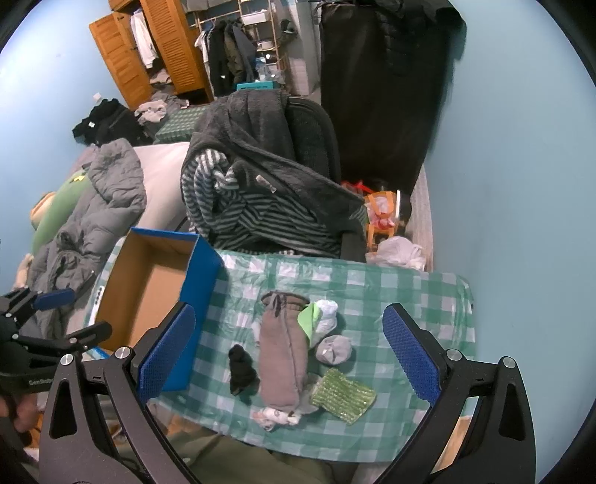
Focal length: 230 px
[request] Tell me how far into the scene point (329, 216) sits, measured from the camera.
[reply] Approx. 55.7 cm.
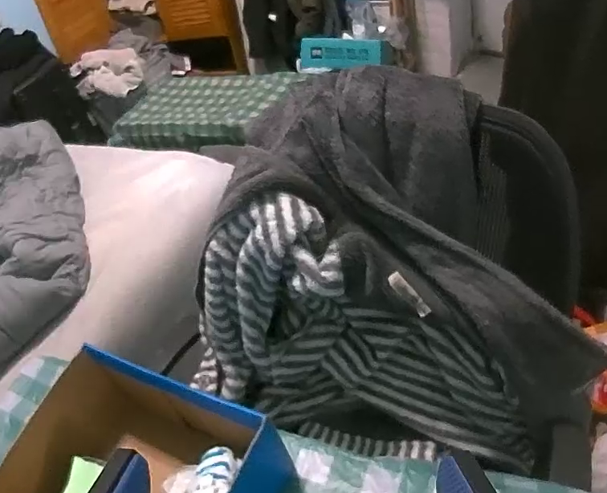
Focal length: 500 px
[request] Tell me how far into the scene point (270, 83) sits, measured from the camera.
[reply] Approx. 187.4 cm.
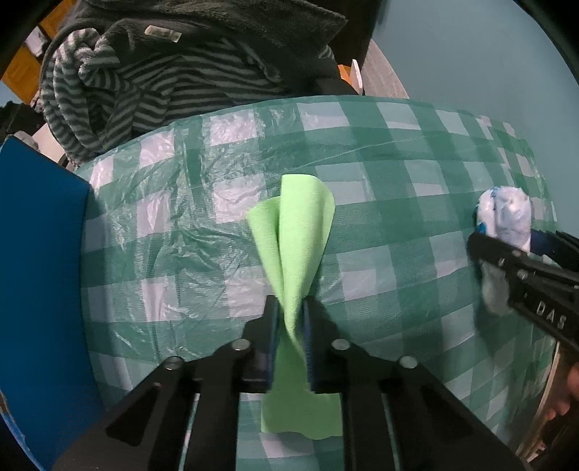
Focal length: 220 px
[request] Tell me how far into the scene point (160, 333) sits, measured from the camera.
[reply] Approx. 12.3 cm.
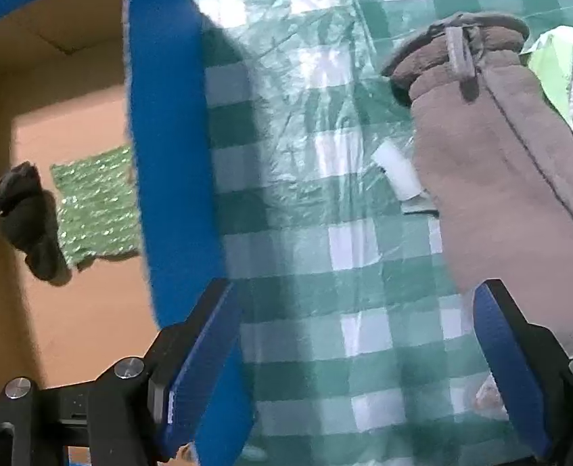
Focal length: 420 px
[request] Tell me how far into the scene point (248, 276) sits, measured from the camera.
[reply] Approx. 27.6 cm.
